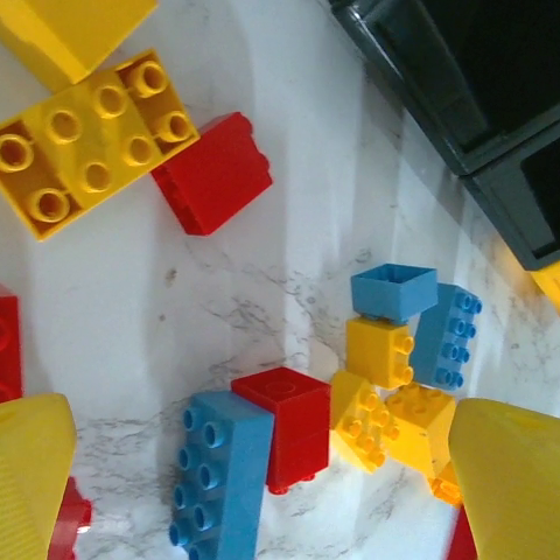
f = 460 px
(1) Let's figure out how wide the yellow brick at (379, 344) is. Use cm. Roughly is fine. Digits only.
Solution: 3
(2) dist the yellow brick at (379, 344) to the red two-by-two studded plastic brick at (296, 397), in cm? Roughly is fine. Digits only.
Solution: 7
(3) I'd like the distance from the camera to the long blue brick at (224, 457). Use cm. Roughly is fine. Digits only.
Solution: 17
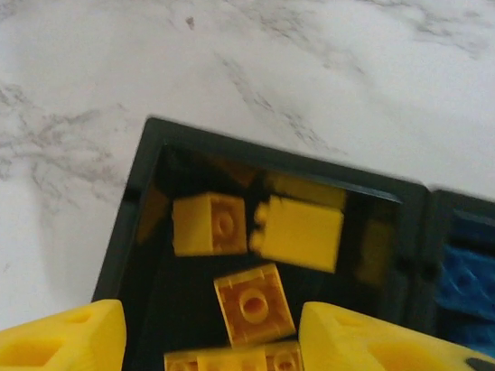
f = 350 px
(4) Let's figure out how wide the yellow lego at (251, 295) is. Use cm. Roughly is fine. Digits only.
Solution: 3
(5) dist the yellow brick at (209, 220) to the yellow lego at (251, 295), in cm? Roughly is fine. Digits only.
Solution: 4
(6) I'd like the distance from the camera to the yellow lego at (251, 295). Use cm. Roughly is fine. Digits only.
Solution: 17
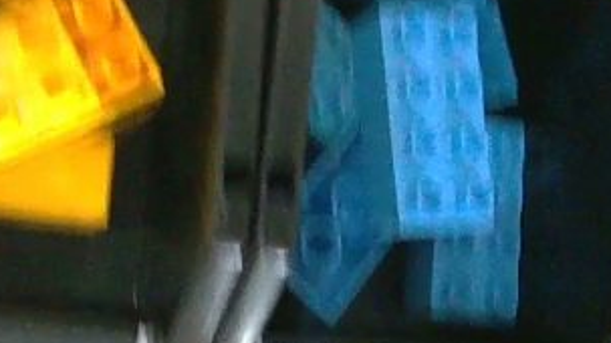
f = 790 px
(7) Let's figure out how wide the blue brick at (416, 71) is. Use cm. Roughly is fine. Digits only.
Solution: 4
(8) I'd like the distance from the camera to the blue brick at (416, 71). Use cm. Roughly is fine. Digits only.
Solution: 22
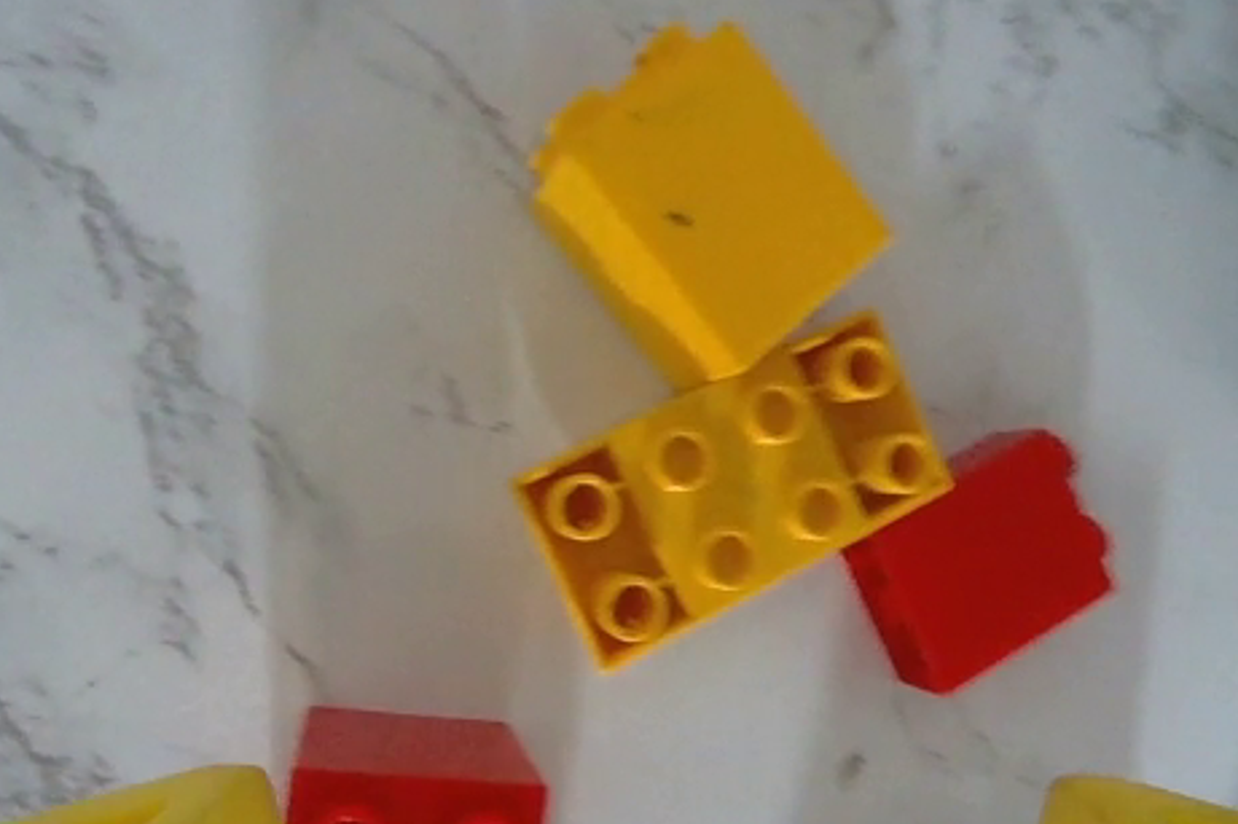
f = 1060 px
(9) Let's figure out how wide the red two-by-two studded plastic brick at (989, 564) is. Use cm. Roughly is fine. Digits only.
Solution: 4
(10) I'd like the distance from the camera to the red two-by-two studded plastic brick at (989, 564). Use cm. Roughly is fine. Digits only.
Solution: 17
